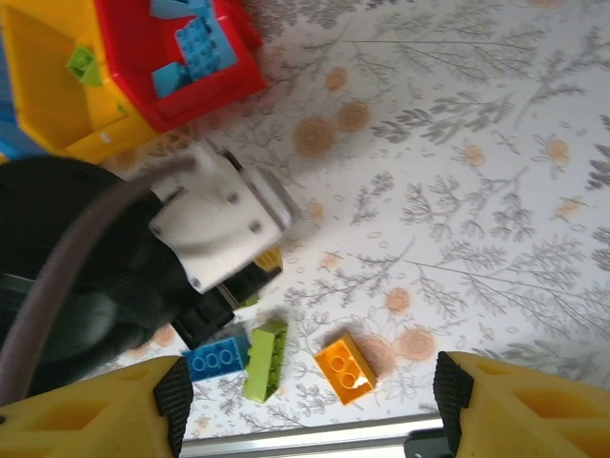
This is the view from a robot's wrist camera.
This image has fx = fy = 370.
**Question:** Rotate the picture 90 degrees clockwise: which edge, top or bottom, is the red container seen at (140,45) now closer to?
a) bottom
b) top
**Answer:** b)

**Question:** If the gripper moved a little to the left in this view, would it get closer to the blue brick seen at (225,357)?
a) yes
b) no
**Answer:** a)

